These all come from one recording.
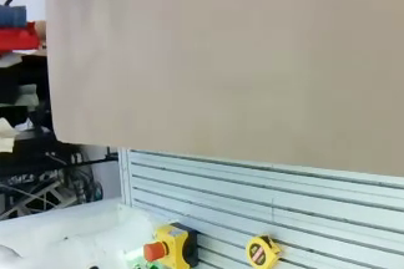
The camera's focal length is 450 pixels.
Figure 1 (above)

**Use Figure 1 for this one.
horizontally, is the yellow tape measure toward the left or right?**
right

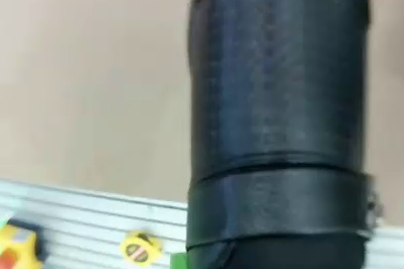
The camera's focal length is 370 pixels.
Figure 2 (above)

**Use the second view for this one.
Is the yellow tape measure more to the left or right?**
left

